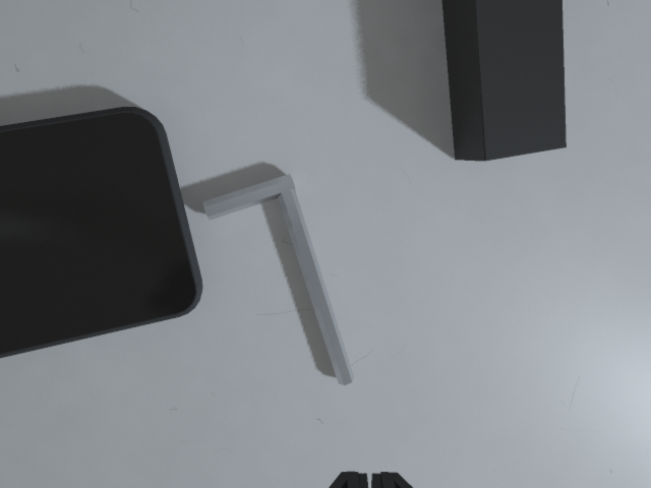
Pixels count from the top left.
[INFO] TCP centering move for the hex key at (303, 253): Left: 1.8 cm / up: 3.2 cm.
[INFO] alignment offset from the gripper's centerline to the block at (505, 76): Right: 4.7 cm / up: 9.0 cm.
[INFO] fingertip closer (the point at (223, 381) or the point at (13, 372)): The point at (223, 381).
[INFO] the point at (22, 32) lateral displacement from the fingertips: Left: 10.1 cm.
